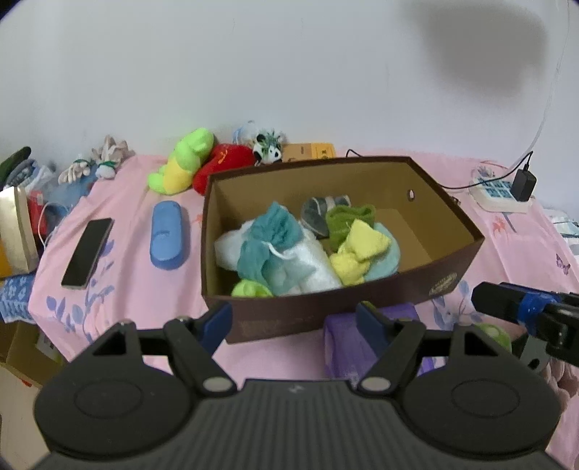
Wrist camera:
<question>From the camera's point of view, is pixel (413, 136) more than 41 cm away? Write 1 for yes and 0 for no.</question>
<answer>1</answer>
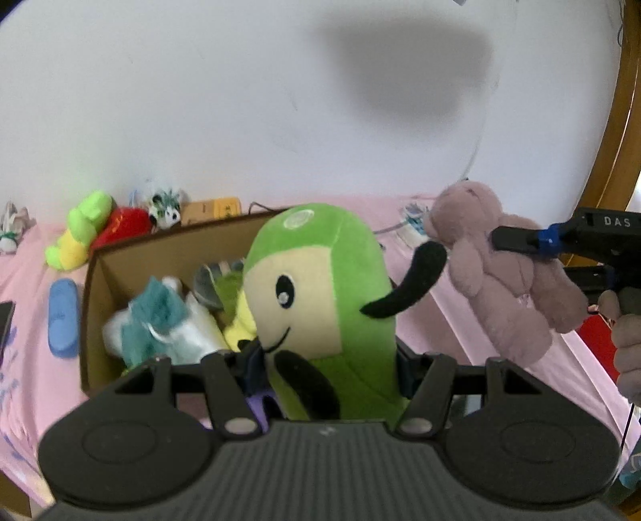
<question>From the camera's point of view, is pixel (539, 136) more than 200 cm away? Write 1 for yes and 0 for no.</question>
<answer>0</answer>
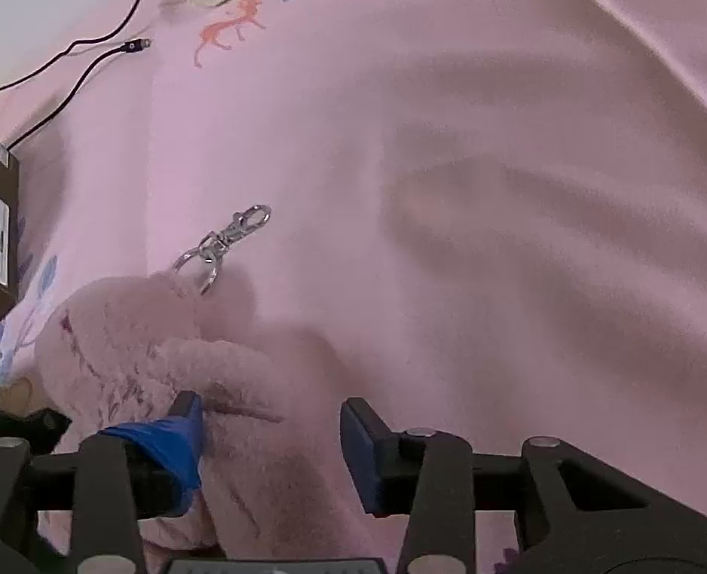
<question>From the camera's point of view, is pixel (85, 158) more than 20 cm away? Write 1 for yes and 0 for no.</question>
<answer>1</answer>
